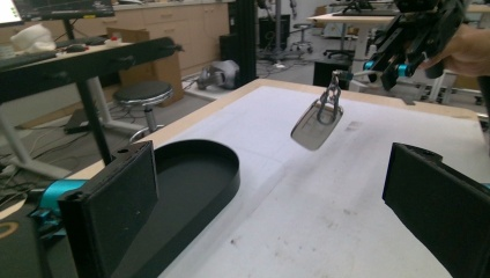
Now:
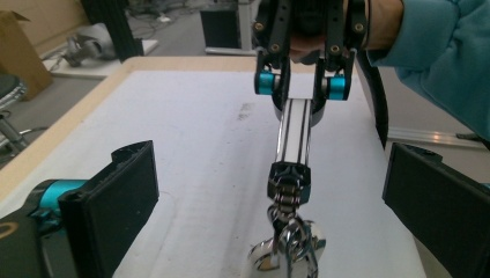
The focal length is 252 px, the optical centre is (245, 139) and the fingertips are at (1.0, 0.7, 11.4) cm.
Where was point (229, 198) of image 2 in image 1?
[330, 177]
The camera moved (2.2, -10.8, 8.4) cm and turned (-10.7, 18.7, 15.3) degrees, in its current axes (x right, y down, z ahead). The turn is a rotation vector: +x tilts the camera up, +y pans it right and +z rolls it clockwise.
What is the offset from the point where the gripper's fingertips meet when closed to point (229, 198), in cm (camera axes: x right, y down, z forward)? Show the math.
In image 1: (330, 177)
Lens distortion: small
Without the rotation = (330, 177) rotated by (10.7, -18.7, -15.3) degrees = (246, 117)
Disparity in y = 117 - 198 = -81 px
Pixels from centre = 117 - 139 = -22 px
Depth = (focal length × move down - pixels from centre × move ahead) / disparity = (252 × (-10.8) - (-22) × 8.4) / (-81) = (-2721.6 - (-184.8)) / (-81) = -2536.8 / (-81) = 31.3 cm
Right of the camera = (x - centre x) × depth / focal length = (229 - 245) × 31.3 / 252 = -2.0 cm
Down from the camera = (y - centre y) × depth / focal length = (198 - 139) × 31.3 / 252 = 7.3 cm
Offset = (right, down, depth) - fingertips = (-2.0, 7.3, 31.3) - (1.0, 0.7, 11.4) = (-3.0, 6.6, 19.9) cm
Would closing now pinch that exact spot? no
